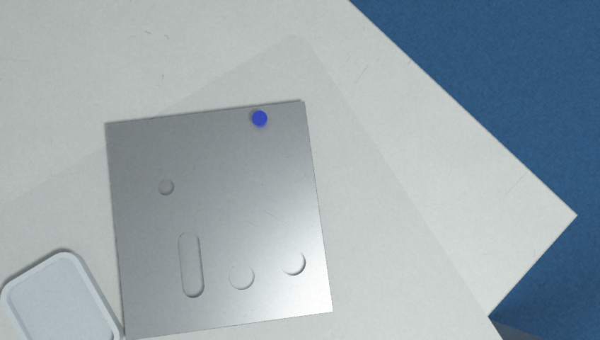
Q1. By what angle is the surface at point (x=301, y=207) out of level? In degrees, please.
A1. 0

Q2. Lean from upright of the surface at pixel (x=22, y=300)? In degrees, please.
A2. 90

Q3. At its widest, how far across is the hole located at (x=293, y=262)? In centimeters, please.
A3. 2

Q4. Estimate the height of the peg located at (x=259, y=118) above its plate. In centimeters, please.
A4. 1

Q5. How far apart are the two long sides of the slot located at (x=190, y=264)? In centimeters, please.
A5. 2

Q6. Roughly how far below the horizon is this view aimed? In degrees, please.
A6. 82

